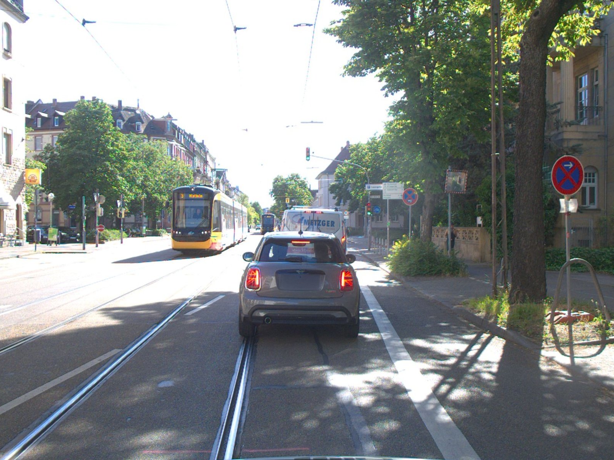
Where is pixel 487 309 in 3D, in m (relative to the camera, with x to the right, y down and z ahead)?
(3.22, 1.35, 11.03)

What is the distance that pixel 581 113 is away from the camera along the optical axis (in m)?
31.5

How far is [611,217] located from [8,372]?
2294 centimetres

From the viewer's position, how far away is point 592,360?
25.3 ft

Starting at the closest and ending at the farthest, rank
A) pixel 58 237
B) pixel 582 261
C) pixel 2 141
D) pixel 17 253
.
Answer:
pixel 582 261, pixel 17 253, pixel 2 141, pixel 58 237

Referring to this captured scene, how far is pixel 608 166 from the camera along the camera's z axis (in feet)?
88.6

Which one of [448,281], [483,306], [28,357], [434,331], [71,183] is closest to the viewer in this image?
[28,357]

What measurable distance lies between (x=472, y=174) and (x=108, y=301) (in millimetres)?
15942

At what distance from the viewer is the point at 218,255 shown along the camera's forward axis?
31.4 metres

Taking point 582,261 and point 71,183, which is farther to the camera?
point 71,183

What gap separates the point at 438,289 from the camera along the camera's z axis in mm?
16280

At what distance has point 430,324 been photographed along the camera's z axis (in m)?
10.4

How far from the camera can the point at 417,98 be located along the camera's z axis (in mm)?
19486

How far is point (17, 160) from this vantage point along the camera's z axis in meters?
42.2

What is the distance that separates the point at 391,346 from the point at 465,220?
24701 millimetres

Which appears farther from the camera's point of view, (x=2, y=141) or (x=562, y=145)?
(x=2, y=141)

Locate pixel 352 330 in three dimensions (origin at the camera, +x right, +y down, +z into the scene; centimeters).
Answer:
(63, 131, 851)

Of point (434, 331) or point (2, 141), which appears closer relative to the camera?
point (434, 331)

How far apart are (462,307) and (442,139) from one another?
13004mm

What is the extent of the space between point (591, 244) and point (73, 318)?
2087 centimetres

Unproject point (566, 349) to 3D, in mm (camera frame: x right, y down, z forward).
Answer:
(3535, 1558, 8431)

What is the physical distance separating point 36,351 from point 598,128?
2603 cm

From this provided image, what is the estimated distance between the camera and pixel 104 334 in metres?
8.84
